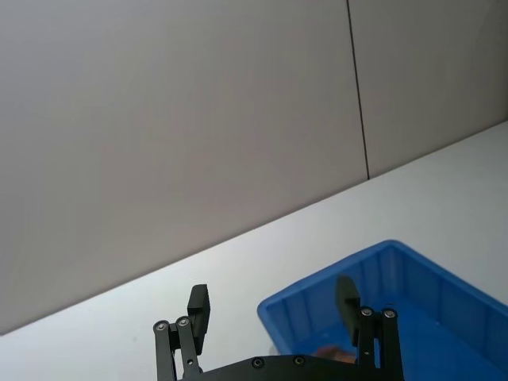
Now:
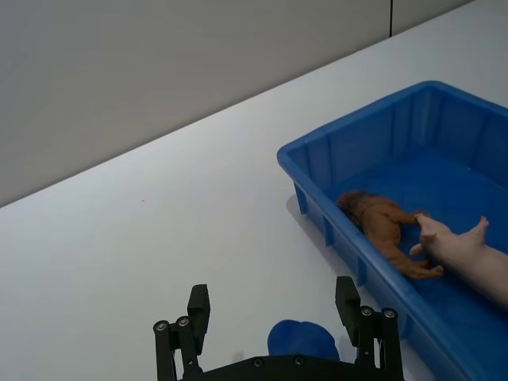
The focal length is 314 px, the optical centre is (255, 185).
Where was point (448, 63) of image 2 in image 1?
[418, 208]
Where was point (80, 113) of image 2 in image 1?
[90, 247]
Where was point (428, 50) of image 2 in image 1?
[401, 194]
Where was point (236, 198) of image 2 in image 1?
[223, 342]
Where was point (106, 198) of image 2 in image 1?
[100, 333]
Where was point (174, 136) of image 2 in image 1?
[172, 267]
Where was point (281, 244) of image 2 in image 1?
out of view
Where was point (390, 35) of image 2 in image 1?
[368, 178]
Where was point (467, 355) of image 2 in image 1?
out of view
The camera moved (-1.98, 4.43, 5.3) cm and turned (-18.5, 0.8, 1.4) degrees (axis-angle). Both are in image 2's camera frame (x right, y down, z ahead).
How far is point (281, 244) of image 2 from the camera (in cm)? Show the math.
In image 1: out of view, so can't triangulate
Depth by eye: about 29.2 cm
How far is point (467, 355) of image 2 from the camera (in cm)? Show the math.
In image 1: out of view, so can't triangulate
Depth by eye: about 13.9 cm
